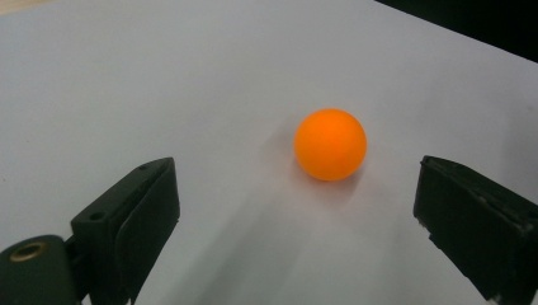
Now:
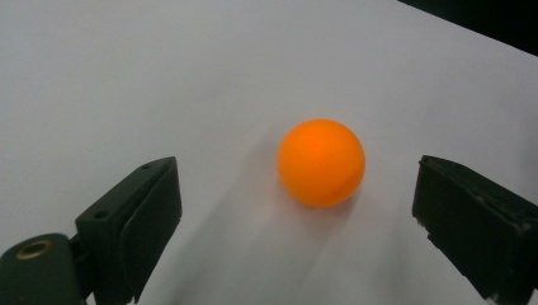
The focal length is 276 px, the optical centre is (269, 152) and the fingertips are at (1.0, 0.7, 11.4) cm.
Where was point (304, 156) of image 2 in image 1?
[316, 138]
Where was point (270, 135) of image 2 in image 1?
[285, 126]
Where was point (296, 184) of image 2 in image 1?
[309, 162]
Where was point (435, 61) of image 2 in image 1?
[432, 63]
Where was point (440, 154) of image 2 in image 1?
[438, 147]
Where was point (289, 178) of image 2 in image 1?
[304, 157]
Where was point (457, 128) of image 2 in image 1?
[451, 122]
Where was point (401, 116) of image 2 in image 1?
[400, 110]
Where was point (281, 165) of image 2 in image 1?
[296, 148]
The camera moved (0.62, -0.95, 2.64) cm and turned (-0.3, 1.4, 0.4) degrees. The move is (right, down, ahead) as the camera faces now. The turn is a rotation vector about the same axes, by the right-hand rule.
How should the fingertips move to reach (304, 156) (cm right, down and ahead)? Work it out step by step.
Same point in image 1: (316, 138)
Lens distortion: small
Corrected for the turn = (316, 138) rotated by (0.3, -1.4, -0.4) degrees = (309, 136)
Disparity in y = 136 - 156 = -20 px
Pixels from centre = 136 - 152 = -16 px
Depth = (focal length × move down - pixels from centre × move ahead) / disparity = (276 × (-0.95) - (-16) × 2.64) / (-20) = (-262.2 - (-42.24)) / (-20) = -219.96 / (-20) = 11.0 cm
Right of the camera = (x - centre x) × depth / focal length = (304 - 269) × 11.0 / 276 = 1.4 cm
Down from the camera = (y - centre y) × depth / focal length = (156 - 152) × 11.0 / 276 = 0.2 cm
Offset = (right, down, depth) - fingertips = (1.4, 0.2, 11.0) - (1.0, 0.7, 11.4) = (0.4, -0.5, -0.4) cm
Between the fingers? yes
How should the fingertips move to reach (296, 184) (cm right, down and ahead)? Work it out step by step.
Same point in image 1: (309, 162)
Lens distortion: small
Corrected for the turn = (309, 162) rotated by (0.3, -1.4, -0.4) degrees = (302, 160)
Disparity in y = 160 - 184 = -24 px
Pixels from centre = 160 - 152 = 8 px
Depth = (focal length × move down - pixels from centre × move ahead) / disparity = (276 × (-0.95) - 8 × 2.64) / (-24) = (-262.2 - 21.12) / (-24) = -283.32 / (-24) = 11.8 cm
Right of the camera = (x - centre x) × depth / focal length = (296 - 269) × 11.8 / 276 = 1.2 cm
Down from the camera = (y - centre y) × depth / focal length = (184 - 152) × 11.8 / 276 = 1.4 cm
Offset = (right, down, depth) - fingertips = (1.2, 1.4, 11.8) - (1.0, 0.7, 11.4) = (0.2, 0.7, 0.4) cm
Between the fingers? yes
